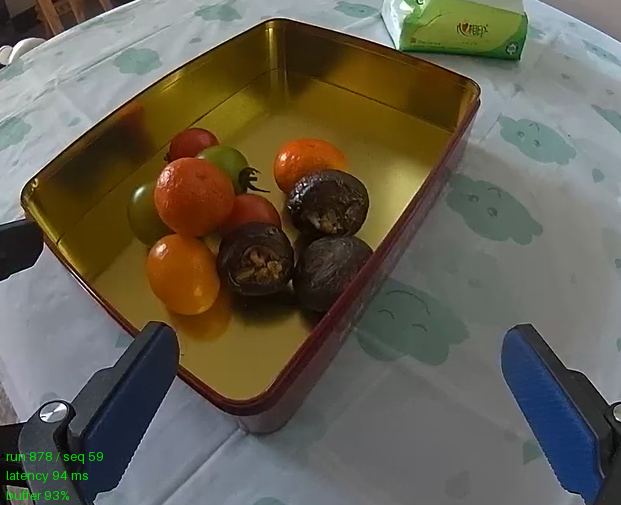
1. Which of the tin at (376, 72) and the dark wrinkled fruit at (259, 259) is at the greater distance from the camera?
the tin
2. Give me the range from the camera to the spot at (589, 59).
36.5 cm
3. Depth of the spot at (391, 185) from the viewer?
24.6 cm
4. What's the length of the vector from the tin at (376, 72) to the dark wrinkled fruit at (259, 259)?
17.6 cm
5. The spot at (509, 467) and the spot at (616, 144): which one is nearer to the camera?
the spot at (509, 467)
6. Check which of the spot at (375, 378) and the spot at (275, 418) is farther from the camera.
the spot at (375, 378)
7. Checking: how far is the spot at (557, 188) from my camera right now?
24.4 cm
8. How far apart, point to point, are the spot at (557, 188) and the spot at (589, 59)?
27.5 cm
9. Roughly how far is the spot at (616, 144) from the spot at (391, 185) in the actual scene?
22.4 cm
